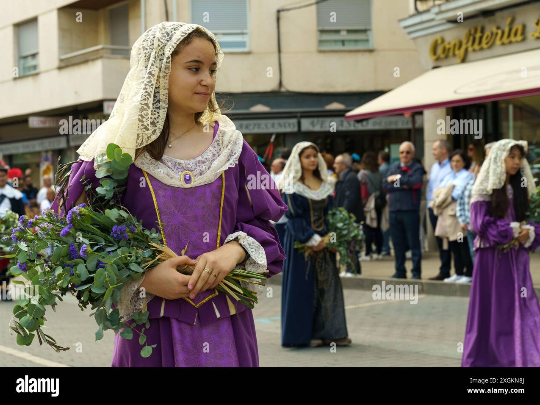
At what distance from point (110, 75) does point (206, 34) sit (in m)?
20.2

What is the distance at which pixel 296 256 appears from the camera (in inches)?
343

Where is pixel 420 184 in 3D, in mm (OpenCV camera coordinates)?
(2284, -279, 12390)

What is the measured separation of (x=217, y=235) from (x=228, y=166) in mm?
268

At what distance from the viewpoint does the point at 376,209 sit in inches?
595

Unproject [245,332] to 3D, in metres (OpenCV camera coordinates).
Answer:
(-0.09, 0.51, 3.17)

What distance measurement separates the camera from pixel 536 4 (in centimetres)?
1449

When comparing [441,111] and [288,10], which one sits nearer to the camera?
[441,111]

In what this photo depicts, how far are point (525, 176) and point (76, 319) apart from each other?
6.00 meters

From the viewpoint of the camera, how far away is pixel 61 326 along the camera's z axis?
974 cm

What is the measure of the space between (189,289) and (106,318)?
12.3 inches

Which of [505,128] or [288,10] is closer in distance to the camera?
[505,128]

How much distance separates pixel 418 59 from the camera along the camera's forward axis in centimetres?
2192

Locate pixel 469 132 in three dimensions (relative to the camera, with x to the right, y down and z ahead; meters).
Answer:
(4.14, -1.45, 17.00)

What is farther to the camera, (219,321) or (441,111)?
(441,111)

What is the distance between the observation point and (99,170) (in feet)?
9.73

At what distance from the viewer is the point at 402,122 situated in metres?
21.4

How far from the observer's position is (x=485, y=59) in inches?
616

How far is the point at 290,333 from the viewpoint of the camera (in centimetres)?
842

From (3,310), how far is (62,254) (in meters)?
8.93

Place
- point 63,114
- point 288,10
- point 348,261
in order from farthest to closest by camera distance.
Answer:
point 63,114, point 288,10, point 348,261

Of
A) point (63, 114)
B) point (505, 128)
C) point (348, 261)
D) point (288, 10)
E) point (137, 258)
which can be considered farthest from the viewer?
point (63, 114)

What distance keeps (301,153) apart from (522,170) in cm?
249
